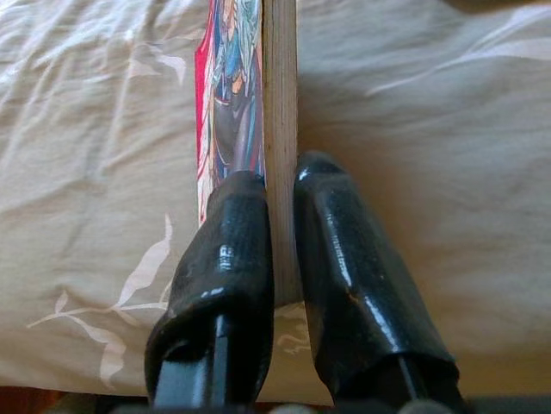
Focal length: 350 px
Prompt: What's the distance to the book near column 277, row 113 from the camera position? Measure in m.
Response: 0.092 m.

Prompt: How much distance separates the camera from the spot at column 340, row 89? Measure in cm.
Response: 21.6 cm.

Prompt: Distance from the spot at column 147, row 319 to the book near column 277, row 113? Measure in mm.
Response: 197 mm.

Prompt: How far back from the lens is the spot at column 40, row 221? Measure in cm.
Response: 30.1 cm.

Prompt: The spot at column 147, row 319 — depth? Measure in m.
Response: 0.236 m.

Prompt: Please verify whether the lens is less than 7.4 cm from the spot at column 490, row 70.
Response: No.

